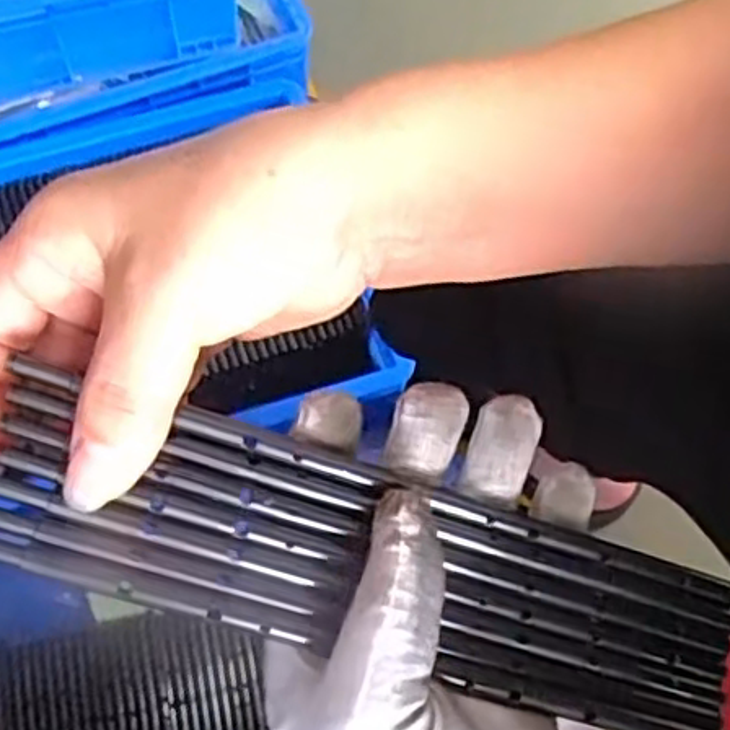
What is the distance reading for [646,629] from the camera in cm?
28.9

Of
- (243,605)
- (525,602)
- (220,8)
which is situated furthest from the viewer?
(220,8)

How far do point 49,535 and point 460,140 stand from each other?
0.492ft

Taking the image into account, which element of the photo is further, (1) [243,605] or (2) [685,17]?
(2) [685,17]

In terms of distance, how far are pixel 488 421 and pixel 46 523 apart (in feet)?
0.42

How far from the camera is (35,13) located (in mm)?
769

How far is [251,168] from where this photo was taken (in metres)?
0.24

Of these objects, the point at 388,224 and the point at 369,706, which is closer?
the point at 369,706

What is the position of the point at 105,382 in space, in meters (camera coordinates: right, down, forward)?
(-0.064, 0.004, 0.238)

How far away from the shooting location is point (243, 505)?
0.27m

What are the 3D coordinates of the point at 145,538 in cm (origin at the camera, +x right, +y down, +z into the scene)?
(-5.8, 4.6, 25.5)

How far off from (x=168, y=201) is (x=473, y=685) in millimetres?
155

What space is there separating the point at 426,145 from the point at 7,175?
665mm

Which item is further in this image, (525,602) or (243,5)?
(243,5)

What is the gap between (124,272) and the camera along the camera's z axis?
0.24m

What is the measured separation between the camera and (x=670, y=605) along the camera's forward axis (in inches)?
11.42

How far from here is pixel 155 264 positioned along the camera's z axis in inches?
9.26

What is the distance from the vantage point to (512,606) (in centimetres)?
28.1

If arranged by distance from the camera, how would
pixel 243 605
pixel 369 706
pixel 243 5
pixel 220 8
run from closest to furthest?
pixel 369 706 → pixel 243 605 → pixel 220 8 → pixel 243 5

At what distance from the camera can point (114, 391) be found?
0.779ft

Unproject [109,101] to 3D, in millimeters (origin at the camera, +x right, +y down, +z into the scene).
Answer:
(-225, -232, 854)

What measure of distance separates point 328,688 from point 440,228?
0.13 metres

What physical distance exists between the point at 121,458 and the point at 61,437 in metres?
0.02
